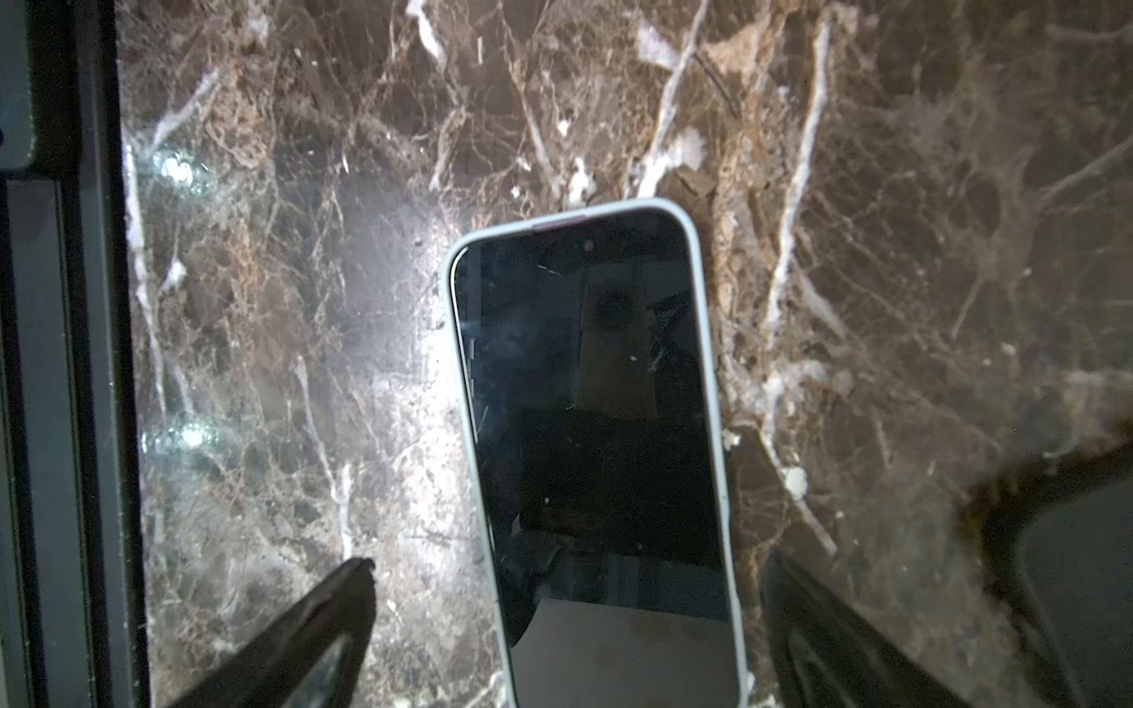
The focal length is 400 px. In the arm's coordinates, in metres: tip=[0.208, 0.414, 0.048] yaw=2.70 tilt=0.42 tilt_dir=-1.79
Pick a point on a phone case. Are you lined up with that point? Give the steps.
Phone case: pixel (623, 207)
Where the gripper would land: (572, 512)
Gap right in the image ≈ 0.015 m
Gap up in the image ≈ 0.088 m
Image right, in the arm's axes = (cos(yaw), sin(yaw)) = (cos(2.70), sin(2.70)) = (-0.904, 0.427)
Image up, in the arm's axes = (-sin(yaw), cos(yaw)) = (-0.427, -0.904)
Move = gap right × image right + gap up × image up = 0.015 × (-0.904, 0.427) + 0.088 × (-0.427, -0.904) = (-0.051, -0.073) m
New position = tip + move = (0.208, 0.414) + (-0.051, -0.073) = (0.157, 0.341) m
Distance to move = √((-0.051)² + (-0.073)²) = 0.089 m
Lined up (within 0.02 m)? 0.089 ≥ 0.02, so no
